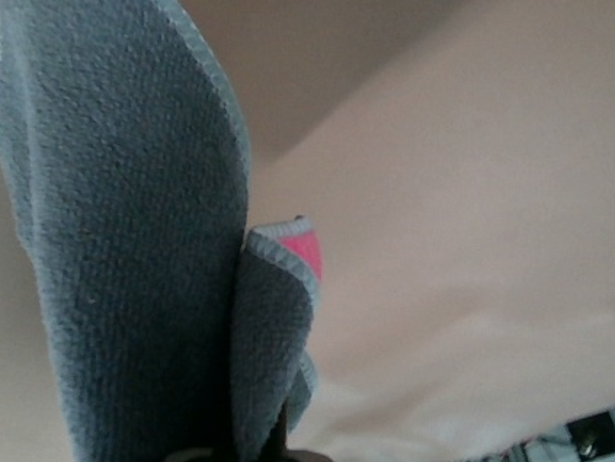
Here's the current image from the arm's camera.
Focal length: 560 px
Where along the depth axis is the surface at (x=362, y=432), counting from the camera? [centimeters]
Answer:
About 70.9 centimeters.
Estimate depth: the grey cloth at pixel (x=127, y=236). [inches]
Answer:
The grey cloth at pixel (x=127, y=236) sits about 5.7 inches away.
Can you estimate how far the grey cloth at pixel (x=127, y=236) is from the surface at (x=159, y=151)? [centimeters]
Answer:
My estimate is 2.4 centimeters.
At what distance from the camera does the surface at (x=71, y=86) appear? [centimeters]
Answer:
Its depth is about 14.5 centimeters.
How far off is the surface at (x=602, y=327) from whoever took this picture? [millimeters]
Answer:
Its depth is about 553 millimeters.
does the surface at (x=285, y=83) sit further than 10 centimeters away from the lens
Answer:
Yep.
